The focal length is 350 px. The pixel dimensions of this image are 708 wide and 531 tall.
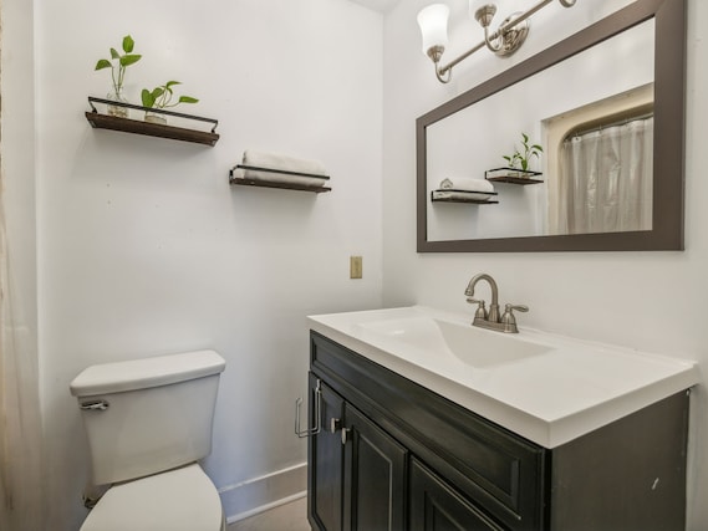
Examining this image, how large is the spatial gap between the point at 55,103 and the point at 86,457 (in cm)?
127

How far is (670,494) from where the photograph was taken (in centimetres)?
75

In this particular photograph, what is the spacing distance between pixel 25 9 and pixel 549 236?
5.88ft

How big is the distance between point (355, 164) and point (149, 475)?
61.8 inches

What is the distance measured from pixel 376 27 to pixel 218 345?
180 cm

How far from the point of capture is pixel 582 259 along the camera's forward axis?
0.99 metres

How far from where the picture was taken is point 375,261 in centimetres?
189

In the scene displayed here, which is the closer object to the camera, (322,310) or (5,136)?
(5,136)

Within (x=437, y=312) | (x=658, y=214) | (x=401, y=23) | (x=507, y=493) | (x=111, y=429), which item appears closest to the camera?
(x=507, y=493)

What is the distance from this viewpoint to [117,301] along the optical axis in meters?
1.28

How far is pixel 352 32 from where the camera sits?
1778mm

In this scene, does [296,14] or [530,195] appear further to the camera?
[296,14]

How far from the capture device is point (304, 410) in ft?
5.52

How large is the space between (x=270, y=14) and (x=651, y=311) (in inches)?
71.0

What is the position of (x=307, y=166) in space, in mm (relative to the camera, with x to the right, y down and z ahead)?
(-201, -431, 1492)

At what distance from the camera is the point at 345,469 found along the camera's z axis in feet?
3.55

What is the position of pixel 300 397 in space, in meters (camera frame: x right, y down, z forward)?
(-0.26, 0.64, 1.67)

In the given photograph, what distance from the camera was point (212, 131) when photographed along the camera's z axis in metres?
1.38

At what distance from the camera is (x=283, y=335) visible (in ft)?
5.35

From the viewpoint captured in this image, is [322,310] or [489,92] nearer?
[489,92]

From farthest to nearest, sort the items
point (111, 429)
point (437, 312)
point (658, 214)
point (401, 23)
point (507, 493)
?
point (401, 23) → point (437, 312) → point (111, 429) → point (658, 214) → point (507, 493)

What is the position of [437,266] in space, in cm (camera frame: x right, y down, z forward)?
(36, 1, 152)

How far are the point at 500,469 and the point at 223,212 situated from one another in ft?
4.35
